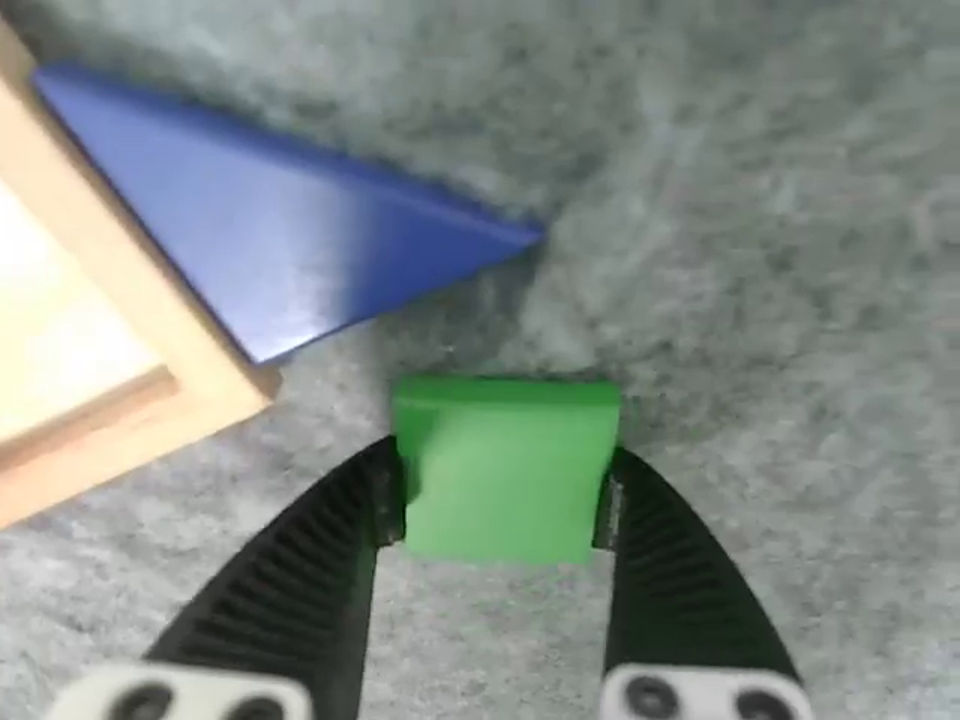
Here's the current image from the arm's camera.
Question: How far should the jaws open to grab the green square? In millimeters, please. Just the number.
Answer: 40

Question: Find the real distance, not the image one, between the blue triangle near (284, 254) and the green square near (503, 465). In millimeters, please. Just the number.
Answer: 51

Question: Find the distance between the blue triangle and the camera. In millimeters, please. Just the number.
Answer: 101

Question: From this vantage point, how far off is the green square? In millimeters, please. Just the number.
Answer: 118

